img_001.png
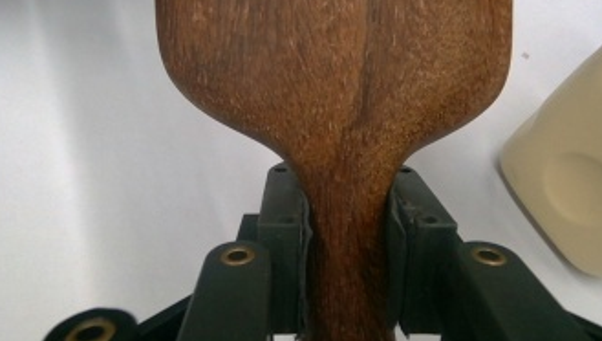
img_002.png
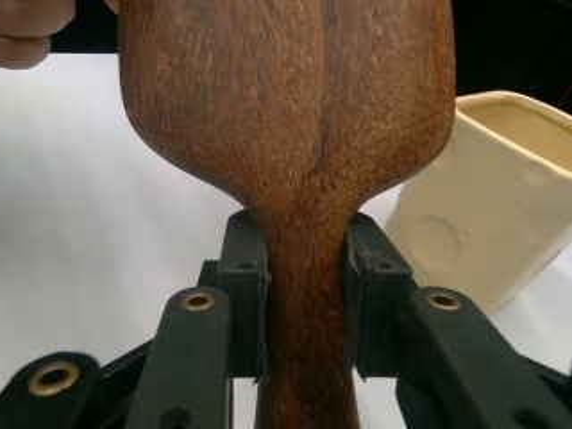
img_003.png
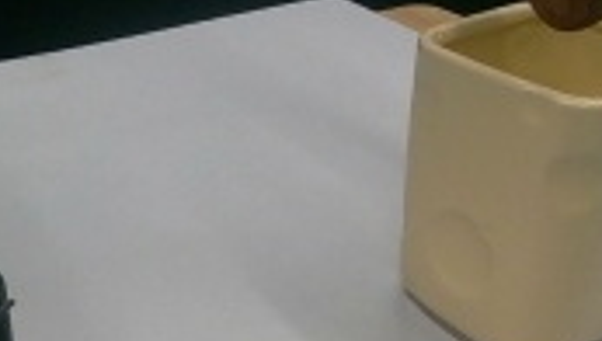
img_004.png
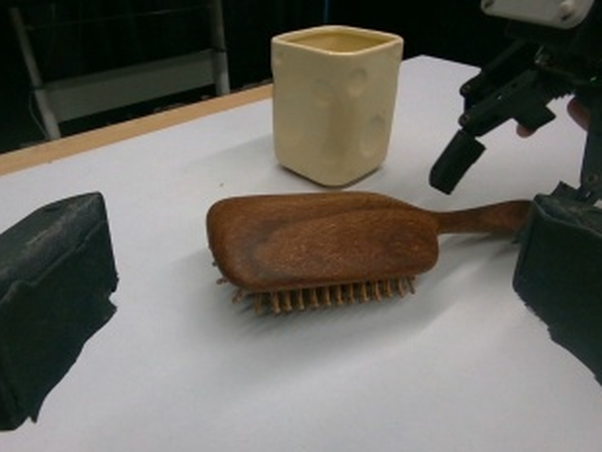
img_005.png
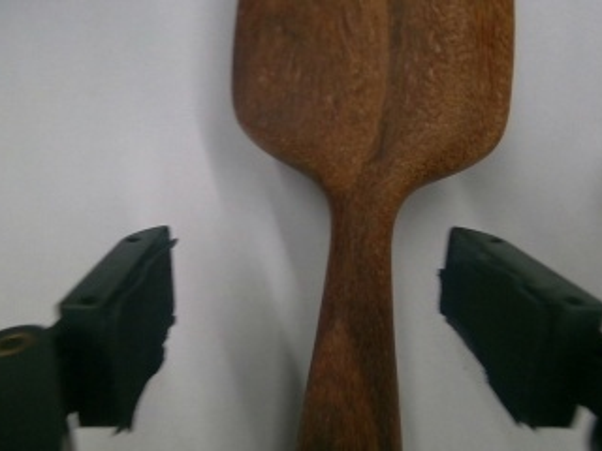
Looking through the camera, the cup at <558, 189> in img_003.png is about 0.23 meters away.
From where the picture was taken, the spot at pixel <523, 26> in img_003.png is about 0.29 meters away.
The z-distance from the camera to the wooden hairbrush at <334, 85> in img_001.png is 0.07 meters.
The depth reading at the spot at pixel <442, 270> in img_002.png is 0.23 meters.
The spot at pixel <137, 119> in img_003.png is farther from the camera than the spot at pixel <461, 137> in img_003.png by 0.22 meters.
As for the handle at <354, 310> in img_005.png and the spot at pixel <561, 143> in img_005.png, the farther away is the spot at pixel <561, 143> in img_005.png.
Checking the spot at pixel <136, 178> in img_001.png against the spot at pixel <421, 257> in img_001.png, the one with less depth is the spot at pixel <421, 257> in img_001.png.
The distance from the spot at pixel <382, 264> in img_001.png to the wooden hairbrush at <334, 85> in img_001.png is 0.04 meters.
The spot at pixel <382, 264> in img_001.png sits 0.08 meters from the camera.
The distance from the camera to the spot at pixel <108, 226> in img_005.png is 0.14 meters.
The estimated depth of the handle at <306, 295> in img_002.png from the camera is 0.08 meters.
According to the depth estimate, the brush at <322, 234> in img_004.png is 0.24 meters from the camera.
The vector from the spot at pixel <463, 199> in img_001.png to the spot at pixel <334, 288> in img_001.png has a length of 0.15 meters.
